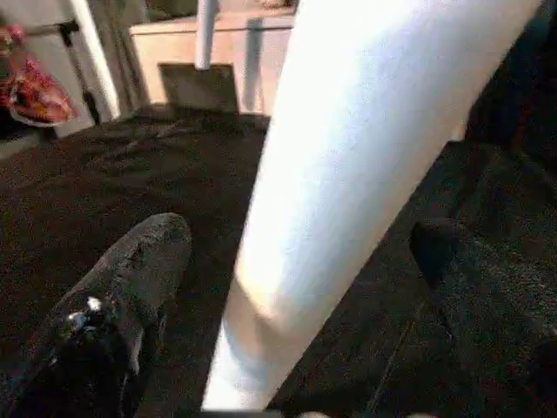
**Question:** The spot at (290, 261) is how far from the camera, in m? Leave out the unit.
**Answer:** 0.082

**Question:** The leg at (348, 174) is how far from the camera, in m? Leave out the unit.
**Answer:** 0.068

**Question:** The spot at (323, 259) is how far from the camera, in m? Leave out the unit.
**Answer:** 0.080

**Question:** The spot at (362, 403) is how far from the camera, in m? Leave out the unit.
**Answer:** 0.212

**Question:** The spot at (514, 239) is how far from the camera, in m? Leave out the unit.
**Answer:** 0.330

